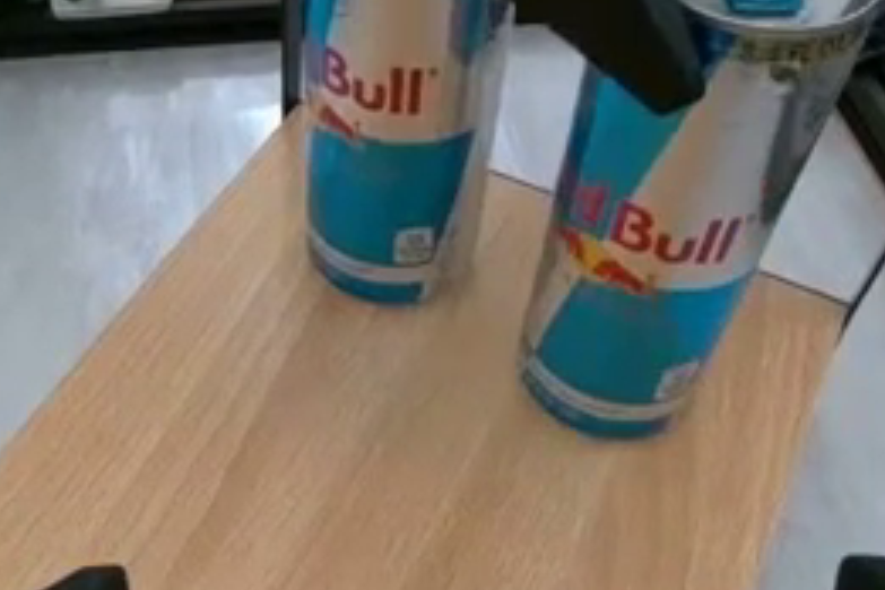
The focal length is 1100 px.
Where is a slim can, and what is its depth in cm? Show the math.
Location: (676, 178)
Opposite edges: (573, 120), (787, 194)
Size in pixels = sqrt((787 - 573)^2 + (194 - 120)^2) = 226 px
True size: about 4.9 cm
Depth = focal length * true size / size in pixels = 1100 * 4.9 / 226 = 23.8 cm
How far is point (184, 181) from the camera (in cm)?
43.6
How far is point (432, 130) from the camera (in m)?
0.279
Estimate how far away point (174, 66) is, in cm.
47.8
